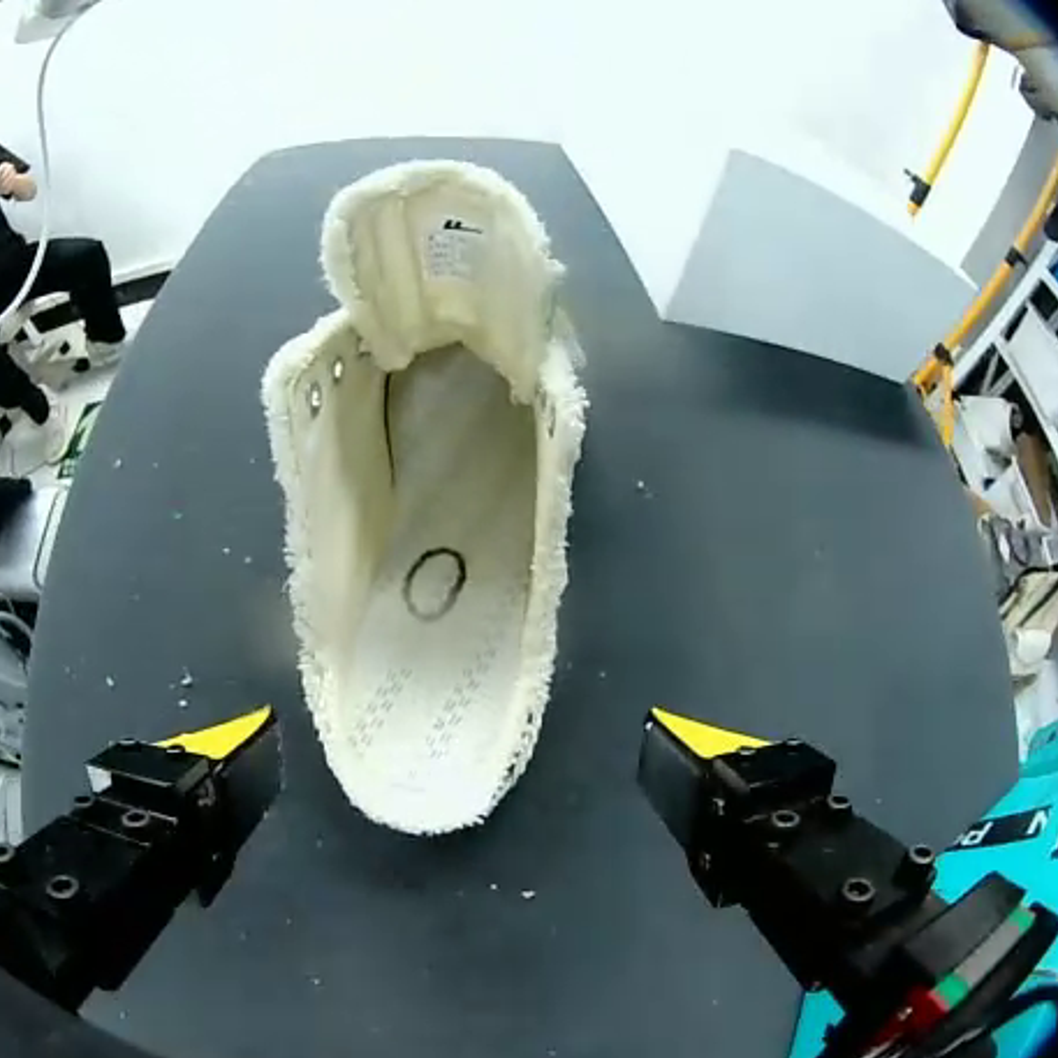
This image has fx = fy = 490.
In reality, the shoe is 3.2 in wide.
